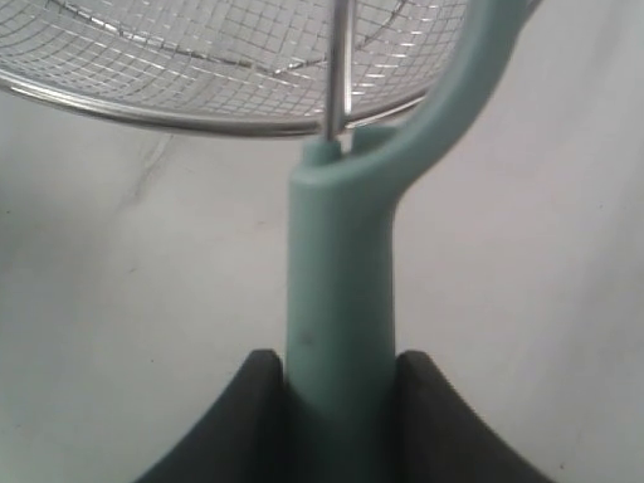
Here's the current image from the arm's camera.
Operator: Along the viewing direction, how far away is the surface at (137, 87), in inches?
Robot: 10.3 inches or so.
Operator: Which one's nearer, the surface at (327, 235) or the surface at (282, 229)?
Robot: Should be the surface at (327, 235).
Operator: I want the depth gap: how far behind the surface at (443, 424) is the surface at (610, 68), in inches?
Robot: Estimated 6.6 inches.
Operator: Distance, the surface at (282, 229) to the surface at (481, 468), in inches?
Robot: That's roughly 7.3 inches.
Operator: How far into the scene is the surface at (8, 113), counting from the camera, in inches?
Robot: About 10.4 inches from the camera.
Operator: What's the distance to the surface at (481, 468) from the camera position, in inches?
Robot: Around 3.0 inches.
